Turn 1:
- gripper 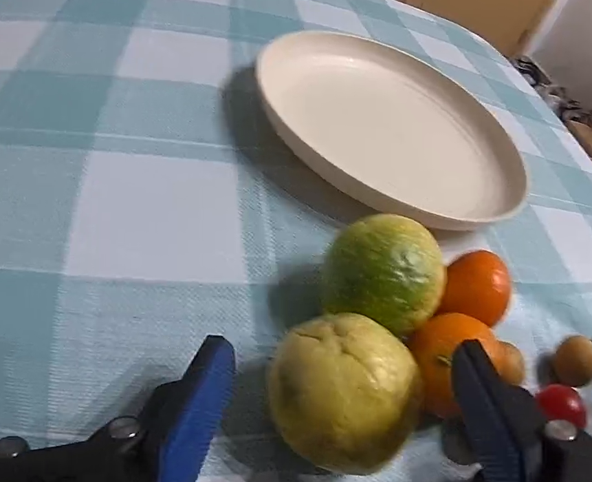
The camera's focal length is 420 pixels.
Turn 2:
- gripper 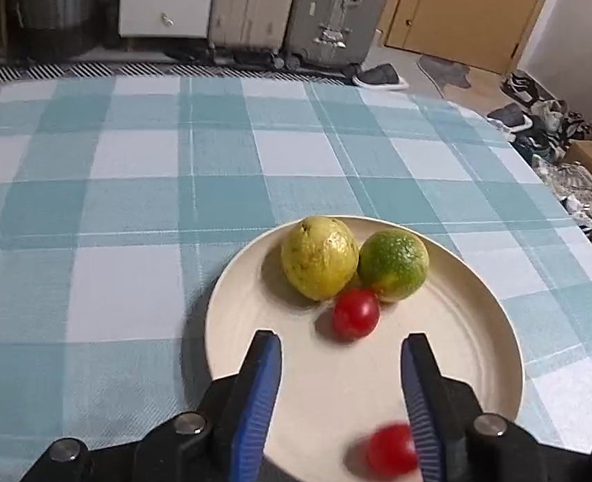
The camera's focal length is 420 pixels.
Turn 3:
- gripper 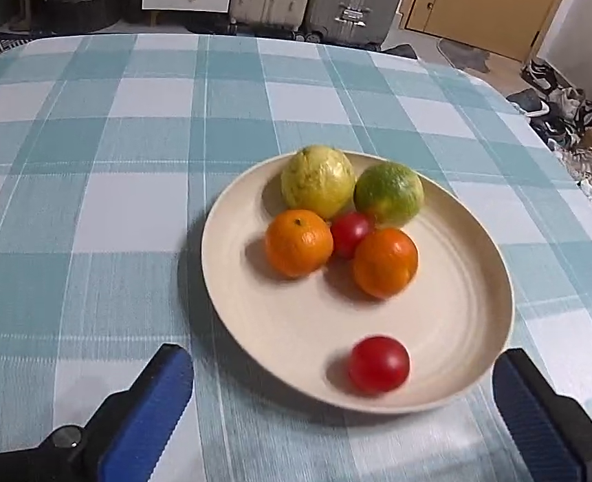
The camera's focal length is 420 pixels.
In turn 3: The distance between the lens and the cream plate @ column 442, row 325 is 293 millimetres.
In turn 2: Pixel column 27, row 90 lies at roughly 469 millimetres from the camera.
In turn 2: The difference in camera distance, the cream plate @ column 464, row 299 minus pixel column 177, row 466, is 265 millimetres.
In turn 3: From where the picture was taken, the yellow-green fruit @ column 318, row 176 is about 306 millimetres away.
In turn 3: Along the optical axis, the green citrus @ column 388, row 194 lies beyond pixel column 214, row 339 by 49 millimetres.
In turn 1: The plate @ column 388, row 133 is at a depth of 310 millimetres.
